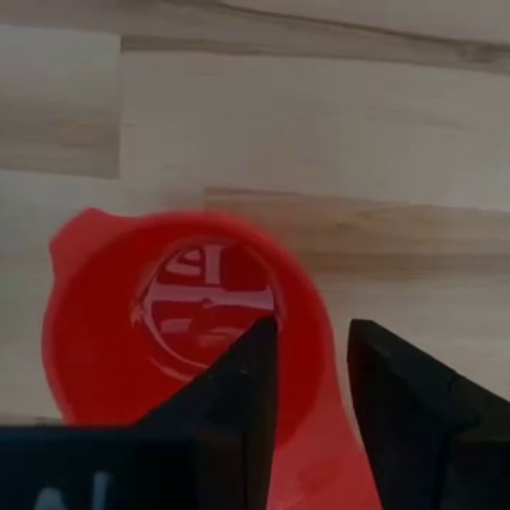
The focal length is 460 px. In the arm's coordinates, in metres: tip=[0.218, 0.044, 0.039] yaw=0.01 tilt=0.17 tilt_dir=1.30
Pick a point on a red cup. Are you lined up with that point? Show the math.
Red cup: at (170, 276)
Going straight down, the gripper lands at: (298, 283)
Offset right in the image ≈ -0.043 m
Offset up in the image ≈ 0.006 m
Image right, in the arm's axes = (cos(yaw), sin(yaw)) = (cos(0.01), sin(0.01)) = (1.000, 0.010)
Image up, in the arm's axes = (-sin(yaw), cos(yaw)) = (-0.010, 1.000)
Move = offset right * image right + offset up * image up = -0.043 * (1.000, 0.010) + 0.006 * (-0.010, 1.000) = (-0.043, 0.006) m
New position = tip + move = (0.218, 0.044) + (-0.043, 0.006) = (0.175, 0.050) m
Length of the move = sqrt((-0.043)^2 + 0.006^2) = 0.043 m
Lined up (within 0.02 m)? 0.043 >= 0.02, so no
